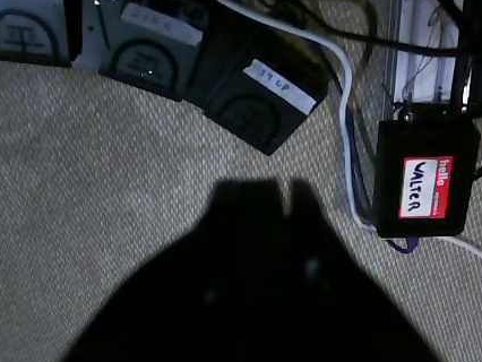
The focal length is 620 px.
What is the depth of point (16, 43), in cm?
63.1
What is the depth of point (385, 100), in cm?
65.5
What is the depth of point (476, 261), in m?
0.845
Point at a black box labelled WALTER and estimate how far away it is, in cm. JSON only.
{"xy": [425, 184], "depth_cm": 67.3}
